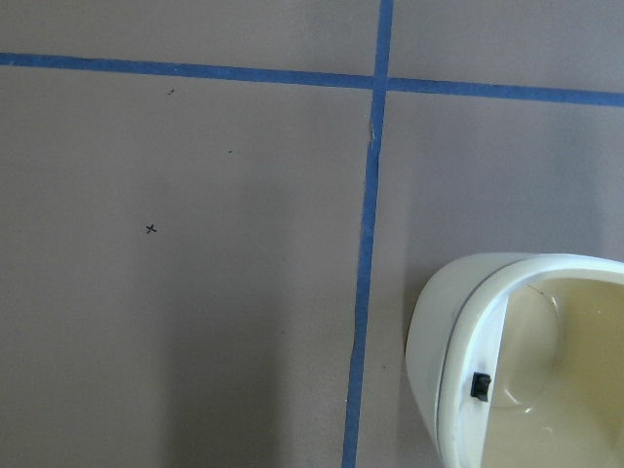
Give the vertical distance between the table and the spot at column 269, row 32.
about 0.0 cm

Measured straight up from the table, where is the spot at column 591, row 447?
about 4.5 cm

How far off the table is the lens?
about 34.6 cm

